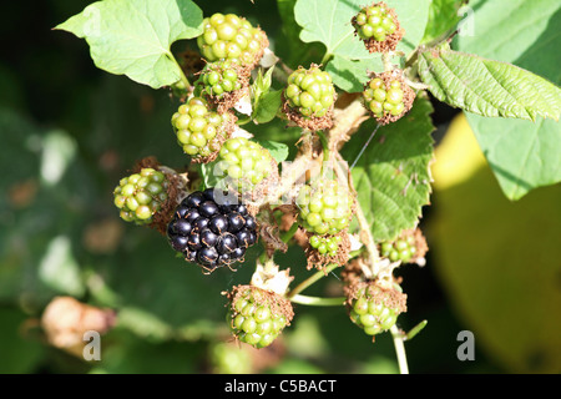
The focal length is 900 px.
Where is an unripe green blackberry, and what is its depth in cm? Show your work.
Pixel: (232, 40)
Edge pixels: (202, 33), (264, 48)
Apparent size = sqrt((264 - 202)^2 + (48 - 33)^2) = 64 px
Physical size ≈ 1.3 cm
Distance from the camera = focal length * physical size / apparent size = 900 * 1.3 / 64 = 18.3 cm
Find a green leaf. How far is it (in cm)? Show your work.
Pixel: (394, 171)
Edge pixels: (378, 240), (418, 99)
Apparent size = sqrt((418 - 378)^2 + (240 - 99)^2) = 147 px
Physical size ≈ 3.6 cm
Distance from the camera = focal length * physical size / apparent size = 900 * 3.6 / 147 = 22.0 cm
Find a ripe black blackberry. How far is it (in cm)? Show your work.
Pixel: (212, 228)
Edge pixels: (168, 223), (256, 235)
Apparent size = sqrt((256 - 168)^2 + (235 - 223)^2) = 89 px
Physical size ≈ 1.8 cm
Distance from the camera = focal length * physical size / apparent size = 900 * 1.8 / 89 = 18.2 cm
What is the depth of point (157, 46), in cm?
20.0
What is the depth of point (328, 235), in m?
0.186
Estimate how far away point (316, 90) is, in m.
0.179
